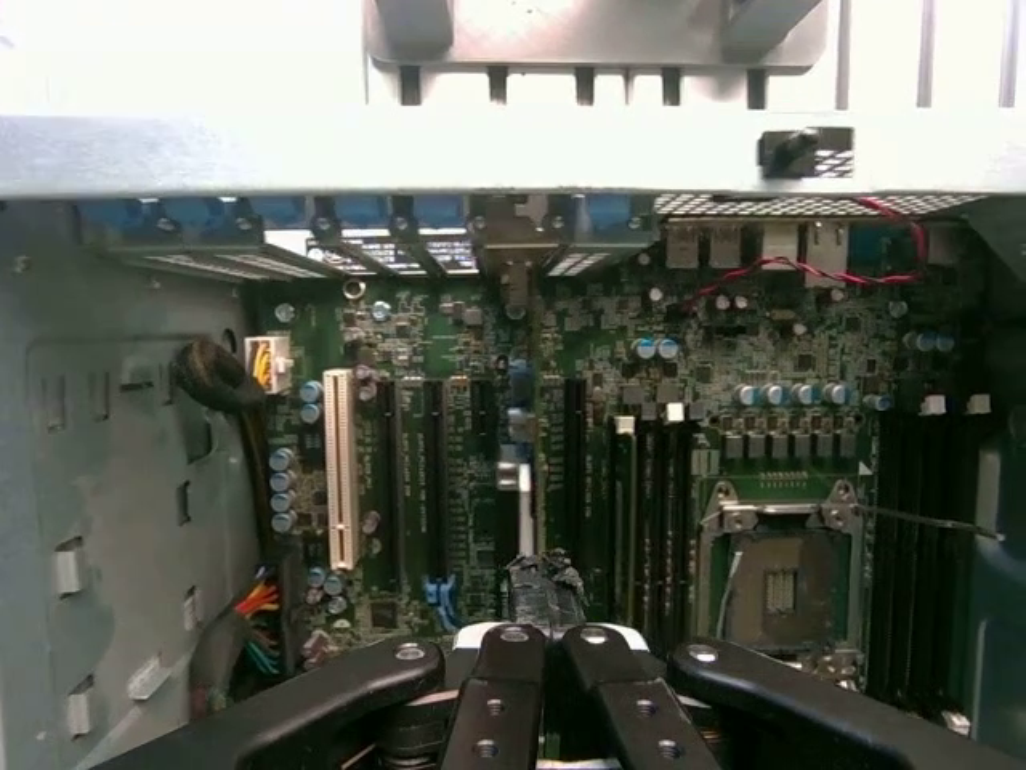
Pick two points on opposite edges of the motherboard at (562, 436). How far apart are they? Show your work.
True size: about 27.4 cm
Edges: (270, 421), (879, 453)
Size in pixels = sqrt((879 - 270)^2 + (453 - 421)^2) = 610 px
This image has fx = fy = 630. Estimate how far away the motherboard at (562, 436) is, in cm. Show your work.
Distance from the camera = focal length * true size / size in pixels = 630 * 27.4 / 610 = 28.3 cm
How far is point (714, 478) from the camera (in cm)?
28.5
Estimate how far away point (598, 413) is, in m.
0.281
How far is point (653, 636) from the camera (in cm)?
28.7
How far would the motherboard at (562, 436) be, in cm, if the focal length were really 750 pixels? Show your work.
Distance from the camera = focal length * true size / size in pixels = 750 * 27.4 / 610 = 33.7 cm
